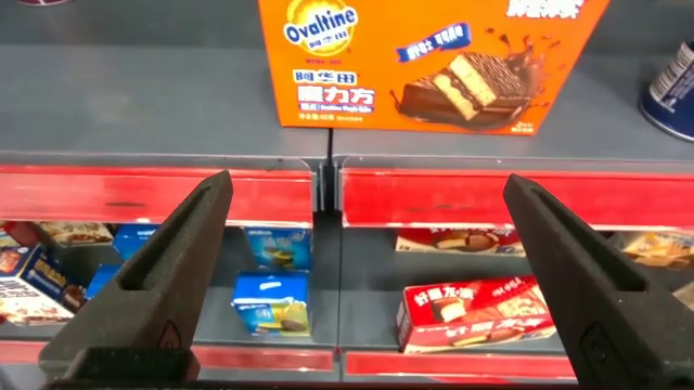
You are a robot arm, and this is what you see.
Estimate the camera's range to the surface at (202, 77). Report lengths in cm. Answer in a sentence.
The surface at (202, 77) lies at roughly 29.4 centimetres from the camera.

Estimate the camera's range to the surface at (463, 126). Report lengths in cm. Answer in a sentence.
The surface at (463, 126) lies at roughly 24.3 centimetres from the camera.

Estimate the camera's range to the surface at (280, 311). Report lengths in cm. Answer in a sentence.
The surface at (280, 311) lies at roughly 48.5 centimetres from the camera.

